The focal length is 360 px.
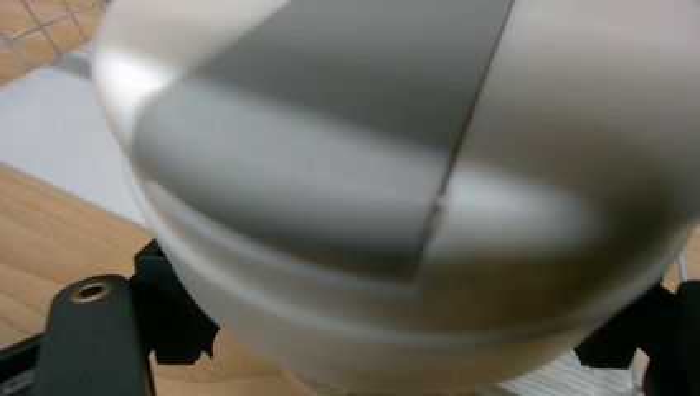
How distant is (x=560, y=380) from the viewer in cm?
12.4

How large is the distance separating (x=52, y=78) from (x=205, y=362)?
0.244 m

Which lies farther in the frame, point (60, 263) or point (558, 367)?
point (60, 263)

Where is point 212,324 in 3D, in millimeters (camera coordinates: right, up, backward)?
(-29, -27, -76)

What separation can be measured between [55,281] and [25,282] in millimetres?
14

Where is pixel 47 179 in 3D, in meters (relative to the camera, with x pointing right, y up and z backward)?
(-0.162, 0.010, -0.191)

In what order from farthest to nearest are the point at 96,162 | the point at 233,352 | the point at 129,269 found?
the point at 96,162, the point at 129,269, the point at 233,352

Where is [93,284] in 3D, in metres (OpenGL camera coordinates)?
(-0.047, -0.016, -0.065)

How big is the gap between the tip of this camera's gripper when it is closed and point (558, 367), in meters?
0.086

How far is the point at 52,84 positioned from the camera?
0.251 m

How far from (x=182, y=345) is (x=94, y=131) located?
0.200 metres

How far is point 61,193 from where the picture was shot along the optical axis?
0.192 m

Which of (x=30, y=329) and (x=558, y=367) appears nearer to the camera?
(x=558, y=367)

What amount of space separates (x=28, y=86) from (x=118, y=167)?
0.129 metres

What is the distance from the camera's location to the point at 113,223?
0.630 feet

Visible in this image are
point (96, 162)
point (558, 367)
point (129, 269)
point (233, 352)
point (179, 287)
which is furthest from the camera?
point (96, 162)

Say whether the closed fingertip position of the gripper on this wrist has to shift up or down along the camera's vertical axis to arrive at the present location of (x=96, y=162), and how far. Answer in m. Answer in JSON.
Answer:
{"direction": "up", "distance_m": 0.026}

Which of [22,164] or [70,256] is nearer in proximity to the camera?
[70,256]

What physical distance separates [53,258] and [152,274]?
0.153 metres

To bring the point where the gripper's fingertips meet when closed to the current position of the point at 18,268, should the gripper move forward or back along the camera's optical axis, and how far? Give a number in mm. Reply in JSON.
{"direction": "forward", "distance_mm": 63}

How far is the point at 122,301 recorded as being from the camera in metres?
0.061

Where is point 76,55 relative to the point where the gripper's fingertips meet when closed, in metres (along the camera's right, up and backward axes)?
(-0.221, 0.118, -0.165)

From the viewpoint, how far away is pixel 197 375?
142 mm

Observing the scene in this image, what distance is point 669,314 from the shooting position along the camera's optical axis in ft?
0.220

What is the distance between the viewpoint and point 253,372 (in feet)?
0.468

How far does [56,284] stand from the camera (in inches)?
6.65

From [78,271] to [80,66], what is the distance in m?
0.177
